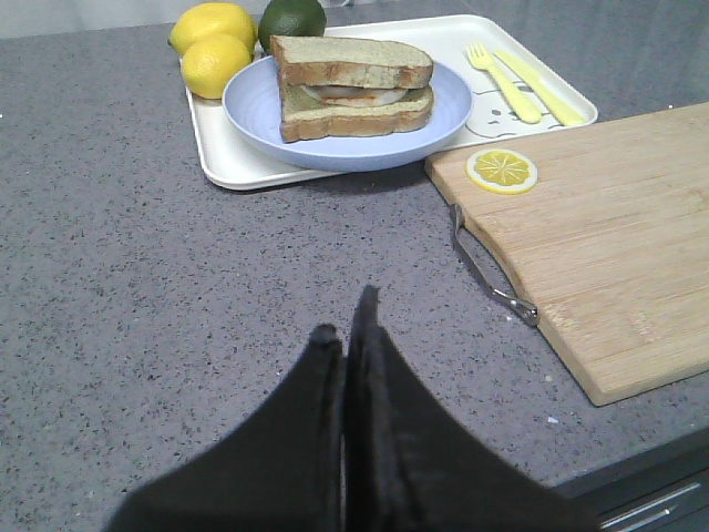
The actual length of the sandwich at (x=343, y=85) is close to 13.5 centimeters.
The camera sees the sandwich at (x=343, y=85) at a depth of 47.3 centimeters.
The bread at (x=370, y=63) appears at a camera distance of 45.3 centimeters.
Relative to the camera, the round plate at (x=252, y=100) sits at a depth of 52.0 centimeters.
